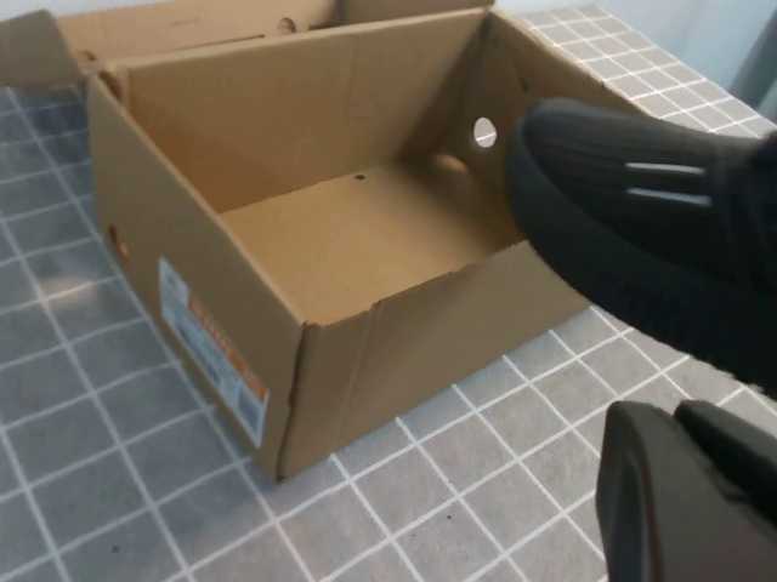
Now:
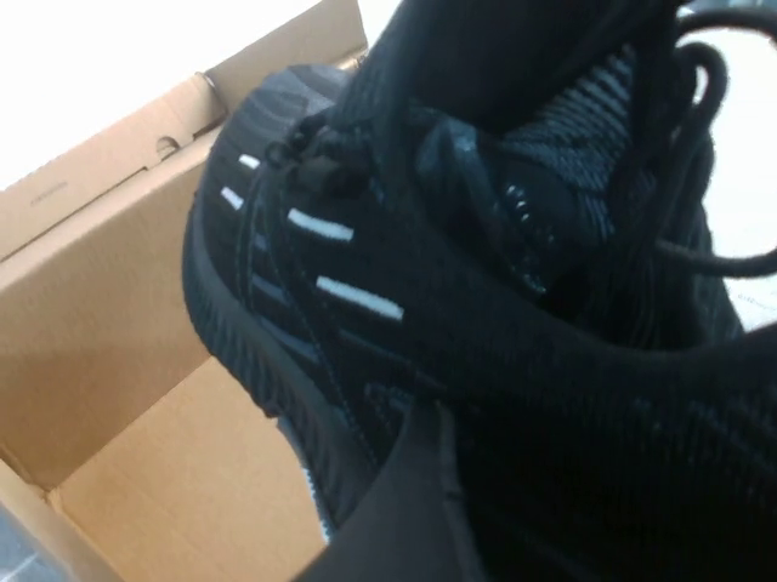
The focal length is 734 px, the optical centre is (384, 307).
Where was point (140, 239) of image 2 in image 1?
[285, 71]
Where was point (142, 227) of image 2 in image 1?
[291, 63]
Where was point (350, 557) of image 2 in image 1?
on the gripper
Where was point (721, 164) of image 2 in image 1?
hidden
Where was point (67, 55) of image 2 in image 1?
out of view
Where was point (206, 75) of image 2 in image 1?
out of view
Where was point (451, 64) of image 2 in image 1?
out of view
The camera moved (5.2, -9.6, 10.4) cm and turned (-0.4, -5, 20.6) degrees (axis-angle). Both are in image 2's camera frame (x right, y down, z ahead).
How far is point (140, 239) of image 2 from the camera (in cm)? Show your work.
In image 1: (285, 71)
Lens distortion: small
Without the rotation = (285, 71) rotated by (0.4, 5, -20.6) degrees = (272, 107)
Parallax in x = 272 − 140 = 132 px
Pixels from centre = 272 − 384 = -112 px
Depth = (focal length × move right − pixels from centre × move ahead) / parallax = (734 × 5.2 − (-112) × 10.4) / 132 = (3816.8 − (-1164.8)) / 132 = 4981.6 / 132 = 37.7 cm
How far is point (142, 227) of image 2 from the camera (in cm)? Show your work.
In image 1: (291, 63)
Lens distortion: small
Without the rotation = (291, 63) rotated by (0.4, 5, -20.6) degrees = (274, 97)
Parallax in x = 274 − 142 = 132 px
Pixels from centre = 274 − 384 = -110 px
Depth = (focal length × move right − pixels from centre × move ahead) / parallax = (734 × 5.2 − (-110) × 10.4) / 132 = (3816.8 − (-1144)) / 132 = 4960.8 / 132 = 37.6 cm
